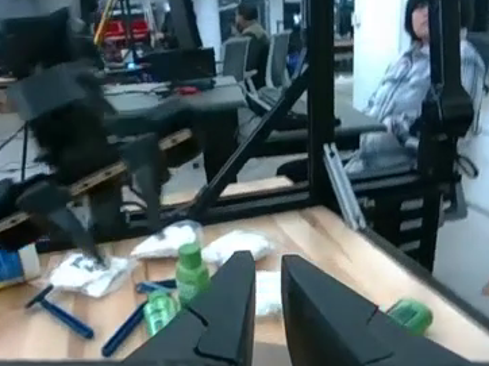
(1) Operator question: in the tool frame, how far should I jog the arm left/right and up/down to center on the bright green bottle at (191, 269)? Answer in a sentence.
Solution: The alignment correction needed for the bright green bottle at (191, 269) in the tool frame is 4.6 cm to the left and 15.9 cm down.
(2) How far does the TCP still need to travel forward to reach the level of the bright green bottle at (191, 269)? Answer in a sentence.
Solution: Counting only the direction the gripper points, the bright green bottle at (191, 269) is ahead of the jaw tips by 28.0 cm.
